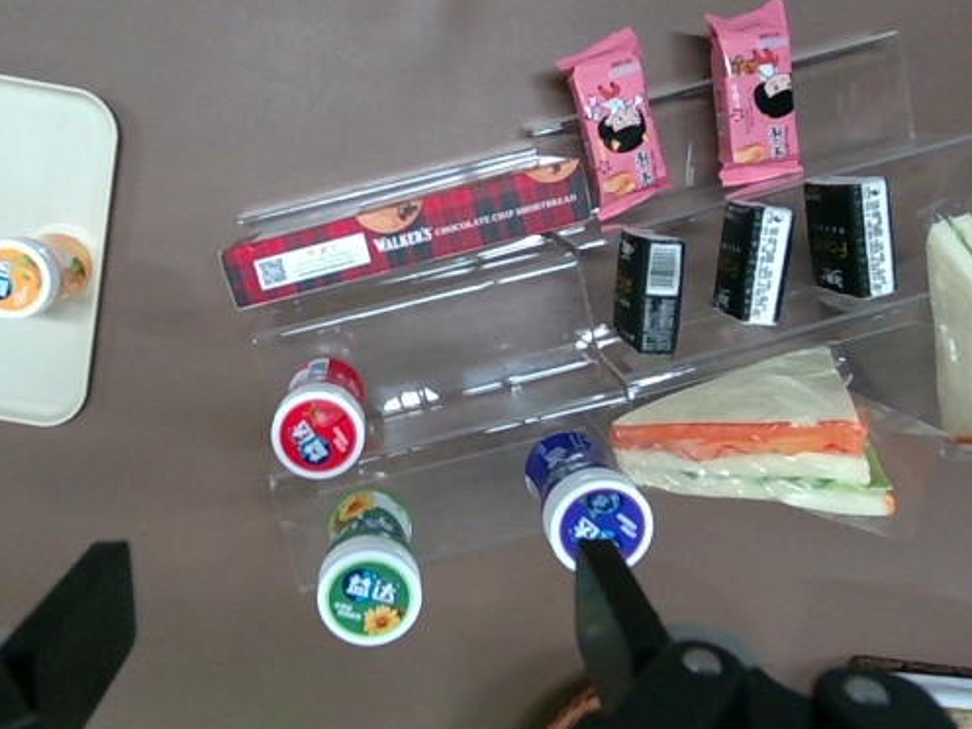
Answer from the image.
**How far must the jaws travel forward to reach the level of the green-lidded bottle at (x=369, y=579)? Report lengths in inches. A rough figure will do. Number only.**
9

